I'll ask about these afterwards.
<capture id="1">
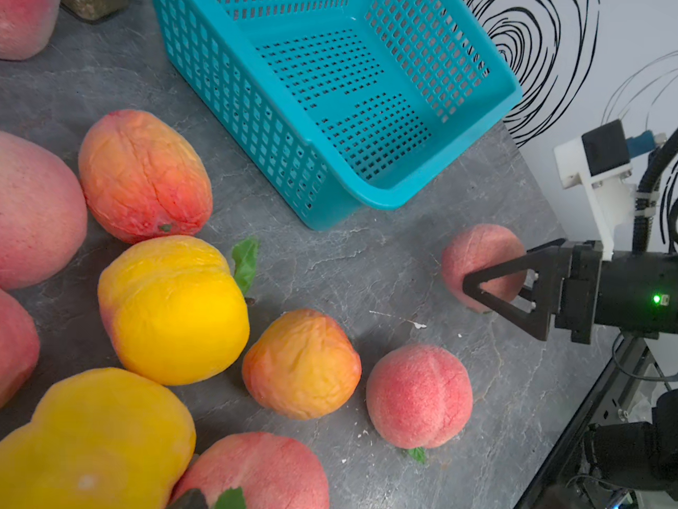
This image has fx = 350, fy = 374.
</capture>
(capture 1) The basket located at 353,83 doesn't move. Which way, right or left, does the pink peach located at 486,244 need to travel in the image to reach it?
left

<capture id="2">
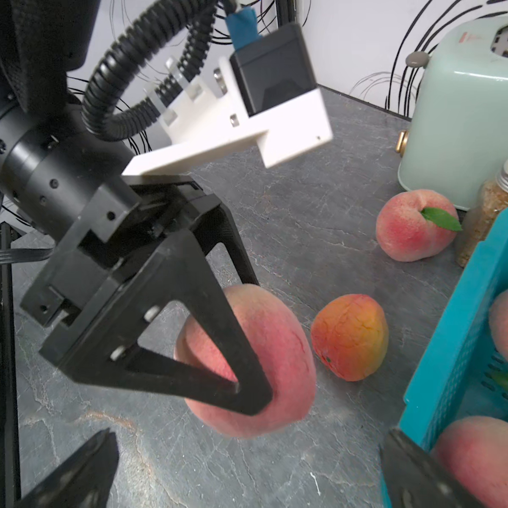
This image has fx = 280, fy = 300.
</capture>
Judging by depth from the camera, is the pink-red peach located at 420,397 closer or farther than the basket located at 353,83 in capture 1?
closer

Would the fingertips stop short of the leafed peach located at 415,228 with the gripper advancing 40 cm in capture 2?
Nope

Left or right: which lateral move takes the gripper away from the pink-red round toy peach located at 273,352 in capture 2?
left

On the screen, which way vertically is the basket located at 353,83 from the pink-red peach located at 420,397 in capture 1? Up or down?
up

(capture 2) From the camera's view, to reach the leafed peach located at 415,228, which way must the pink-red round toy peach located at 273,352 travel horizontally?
right

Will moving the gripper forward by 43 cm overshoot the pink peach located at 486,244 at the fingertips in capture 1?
Yep

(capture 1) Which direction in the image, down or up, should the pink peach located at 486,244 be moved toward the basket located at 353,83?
up

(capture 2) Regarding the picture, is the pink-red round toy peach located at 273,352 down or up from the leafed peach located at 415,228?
down

